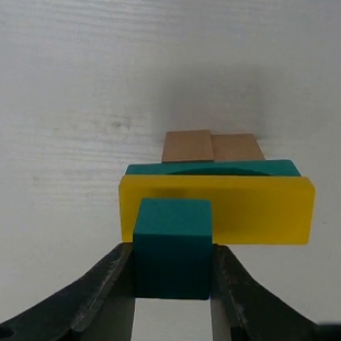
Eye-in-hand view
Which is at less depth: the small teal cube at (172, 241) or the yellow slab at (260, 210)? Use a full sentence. In this photo, of the small teal cube at (172, 241) and the yellow slab at (260, 210), the one closer to the camera is the small teal cube.
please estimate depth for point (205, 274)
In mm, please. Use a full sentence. Along the camera's viewing axis, point (205, 274) is 134 millimeters out.
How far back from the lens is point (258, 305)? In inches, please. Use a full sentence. The range from the camera to point (258, 305) is 3.5 inches.
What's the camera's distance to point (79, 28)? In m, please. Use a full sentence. From the viewpoint of this photo, point (79, 28) is 0.226 meters away.
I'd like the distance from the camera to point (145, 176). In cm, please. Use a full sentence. Point (145, 176) sits 16.8 centimeters from the camera.
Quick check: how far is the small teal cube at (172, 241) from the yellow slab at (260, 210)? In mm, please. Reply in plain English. Straight-line distance, the small teal cube at (172, 241) to the yellow slab at (260, 210): 46 millimeters.
